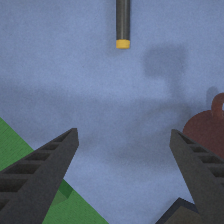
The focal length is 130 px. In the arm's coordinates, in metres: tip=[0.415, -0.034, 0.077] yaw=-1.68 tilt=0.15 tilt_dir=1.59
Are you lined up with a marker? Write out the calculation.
Marker: pixel (123, 10)
Spot straight below the gripper: (133, 102)
Offset right in the picture: about -0.013 m
Offset up in the picture: about 0.106 m
Picture right, in the arm's axes = (cos(yaw), sin(yaw)) = (cos(-1.68), sin(-1.68)) = (-0.109, -0.994)
Picture up, in the arm's axes = (-sin(yaw), cos(yaw)) = (0.994, -0.109)
Move = offset right * picture right + offset up * picture up = -0.013 * (-0.109, -0.994) + 0.106 * (0.994, -0.109) = (0.107, 0.001) m
New position = tip + move = (0.415, -0.034) + (0.107, 0.001) = (0.522, -0.033) m
Length of the move = sqrt(0.107^2 + 0.001^2) = 0.107 m
Lined up (within 0.02 m)? 0.107 >= 0.02, so no
